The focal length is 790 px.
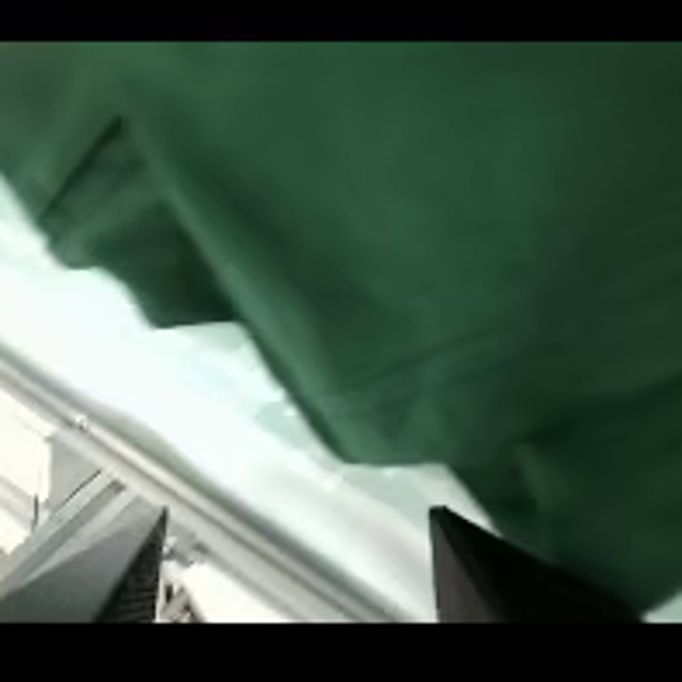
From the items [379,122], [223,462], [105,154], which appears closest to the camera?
[379,122]

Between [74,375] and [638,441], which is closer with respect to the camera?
[638,441]

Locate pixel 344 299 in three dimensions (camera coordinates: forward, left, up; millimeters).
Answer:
(182, -1, 9)

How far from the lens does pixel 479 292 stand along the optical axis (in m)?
0.159

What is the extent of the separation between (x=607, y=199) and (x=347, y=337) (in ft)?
0.222

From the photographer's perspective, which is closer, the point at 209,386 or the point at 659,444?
the point at 659,444

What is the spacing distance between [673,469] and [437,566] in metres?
0.060

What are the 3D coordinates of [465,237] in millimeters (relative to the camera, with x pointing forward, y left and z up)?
(155, -24, 20)

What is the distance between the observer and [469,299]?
0.529 feet

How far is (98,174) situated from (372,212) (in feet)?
0.307

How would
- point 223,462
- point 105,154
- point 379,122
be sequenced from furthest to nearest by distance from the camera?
1. point 223,462
2. point 105,154
3. point 379,122

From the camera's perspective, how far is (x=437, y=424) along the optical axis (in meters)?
0.180

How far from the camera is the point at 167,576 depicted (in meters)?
0.397

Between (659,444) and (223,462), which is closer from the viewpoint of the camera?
(659,444)

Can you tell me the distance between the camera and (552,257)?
0.148 m

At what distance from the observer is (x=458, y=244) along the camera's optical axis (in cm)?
15.7

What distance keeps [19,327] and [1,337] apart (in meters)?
0.023

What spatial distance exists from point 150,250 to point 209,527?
0.436 ft

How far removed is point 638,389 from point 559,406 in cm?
1.5

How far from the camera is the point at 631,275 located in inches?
5.78

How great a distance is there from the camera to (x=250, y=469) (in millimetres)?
285

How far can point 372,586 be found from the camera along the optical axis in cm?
28.3

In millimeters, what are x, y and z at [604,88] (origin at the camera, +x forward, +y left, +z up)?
(130, -41, 40)
